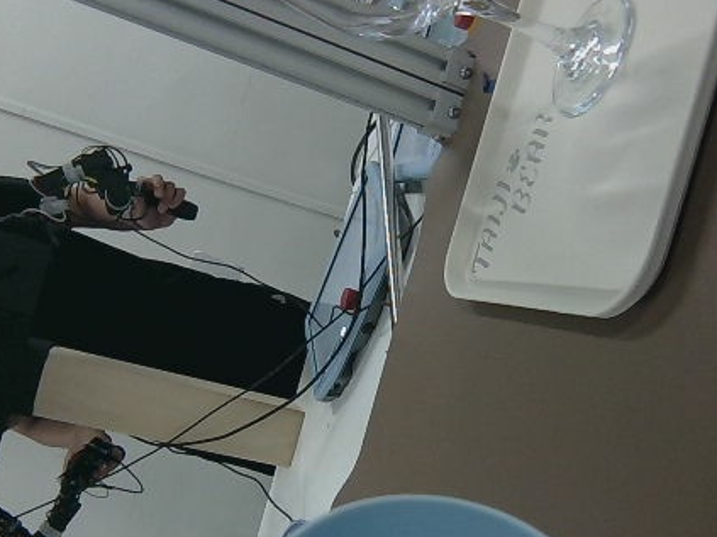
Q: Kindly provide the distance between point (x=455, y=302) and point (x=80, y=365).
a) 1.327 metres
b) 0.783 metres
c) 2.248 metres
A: b) 0.783 metres
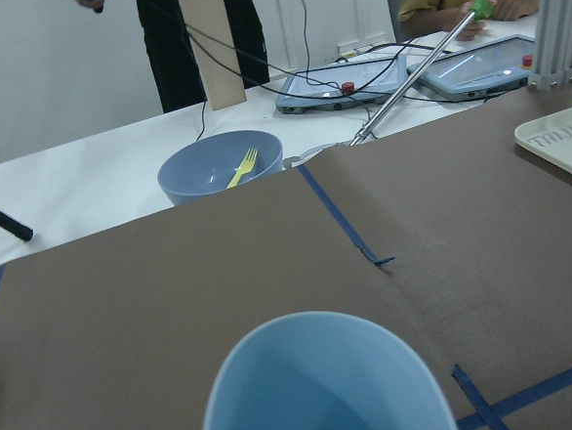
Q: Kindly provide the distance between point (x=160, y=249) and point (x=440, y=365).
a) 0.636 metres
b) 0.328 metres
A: b) 0.328 metres
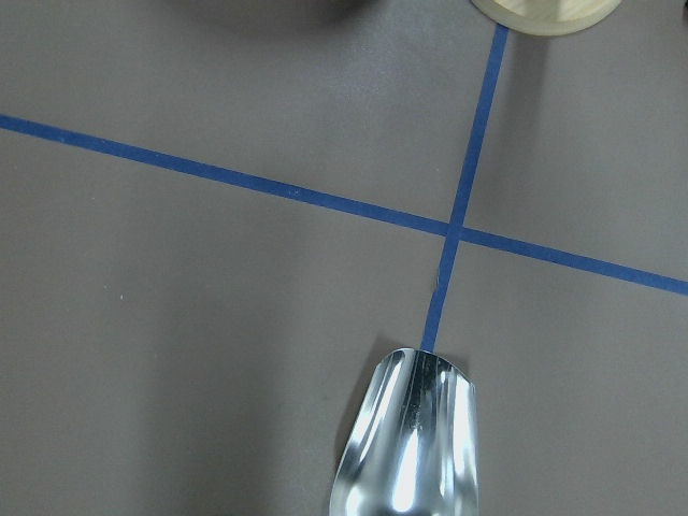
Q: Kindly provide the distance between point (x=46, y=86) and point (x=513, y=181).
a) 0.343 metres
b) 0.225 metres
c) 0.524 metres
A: a) 0.343 metres
